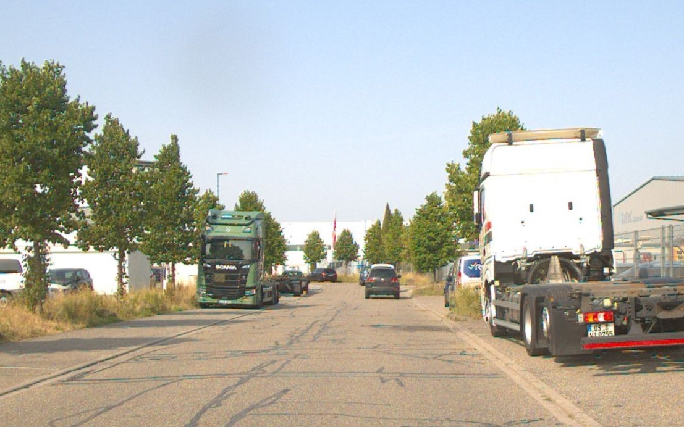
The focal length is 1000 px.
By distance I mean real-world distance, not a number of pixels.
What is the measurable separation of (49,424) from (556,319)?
709 cm

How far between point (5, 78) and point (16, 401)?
43.4 ft

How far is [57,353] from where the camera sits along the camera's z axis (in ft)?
57.9

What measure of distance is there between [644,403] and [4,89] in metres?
17.6

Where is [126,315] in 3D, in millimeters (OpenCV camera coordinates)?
(-6495, 2934, 30444)

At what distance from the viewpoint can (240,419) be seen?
9.51 metres

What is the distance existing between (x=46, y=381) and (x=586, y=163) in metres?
11.2

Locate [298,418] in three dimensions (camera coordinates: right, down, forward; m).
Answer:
(-0.41, 1.87, 9.50)

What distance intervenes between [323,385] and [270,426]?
3.19m

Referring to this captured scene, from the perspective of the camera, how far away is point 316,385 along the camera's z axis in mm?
12126

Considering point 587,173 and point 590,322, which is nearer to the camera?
point 590,322

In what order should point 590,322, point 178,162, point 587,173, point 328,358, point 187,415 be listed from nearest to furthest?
1. point 187,415
2. point 590,322
3. point 328,358
4. point 587,173
5. point 178,162

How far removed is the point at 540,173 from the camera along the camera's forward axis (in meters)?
19.7

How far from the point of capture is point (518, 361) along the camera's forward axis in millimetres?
14821

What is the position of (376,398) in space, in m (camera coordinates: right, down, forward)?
(0.38, 1.95, 10.95)

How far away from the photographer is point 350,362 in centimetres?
1508

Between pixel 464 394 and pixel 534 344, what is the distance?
4500 millimetres

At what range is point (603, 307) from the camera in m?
12.6

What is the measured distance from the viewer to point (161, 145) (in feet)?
130

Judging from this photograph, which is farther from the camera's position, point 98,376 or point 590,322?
point 98,376

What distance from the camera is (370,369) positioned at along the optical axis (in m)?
14.0

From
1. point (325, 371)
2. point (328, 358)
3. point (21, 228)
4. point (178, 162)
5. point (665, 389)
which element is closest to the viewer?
point (665, 389)

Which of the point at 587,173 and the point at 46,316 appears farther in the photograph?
the point at 46,316
